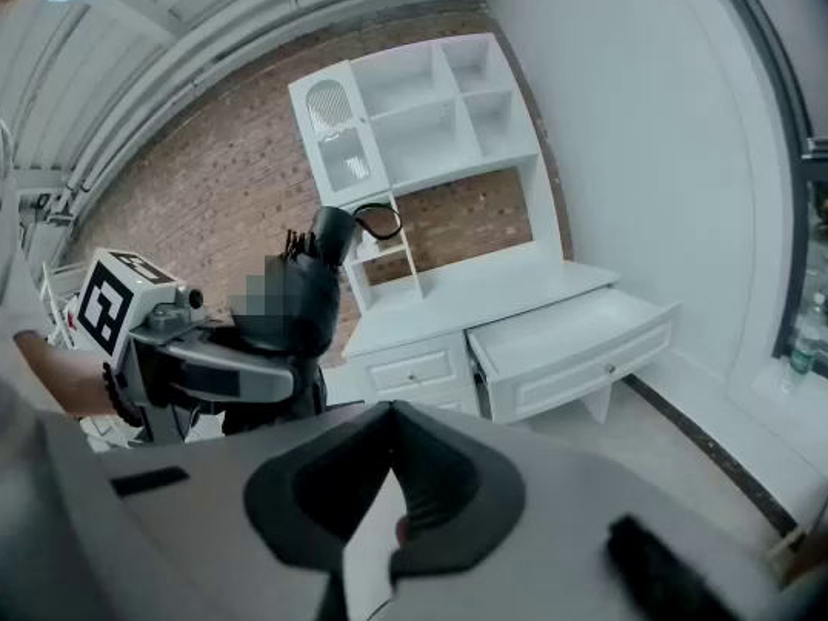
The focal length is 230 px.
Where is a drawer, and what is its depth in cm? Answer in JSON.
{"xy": [434, 366], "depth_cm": 73.7}
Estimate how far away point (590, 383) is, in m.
0.442
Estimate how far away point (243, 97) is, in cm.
113.1
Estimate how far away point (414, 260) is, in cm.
133.1
